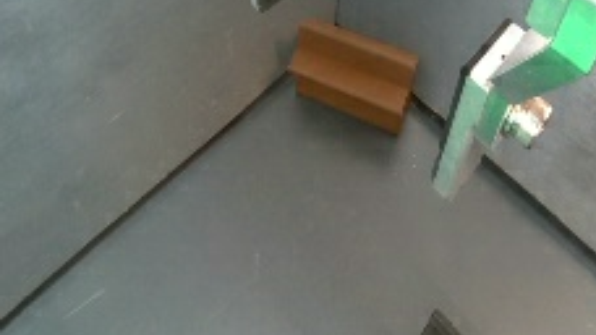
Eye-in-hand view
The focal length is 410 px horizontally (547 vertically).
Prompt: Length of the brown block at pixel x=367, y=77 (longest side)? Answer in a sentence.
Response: The longest measurement of the brown block at pixel x=367, y=77 is around 3.9 inches.

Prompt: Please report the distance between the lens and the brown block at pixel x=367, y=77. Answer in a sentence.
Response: The camera sees the brown block at pixel x=367, y=77 at a depth of 13.5 inches.

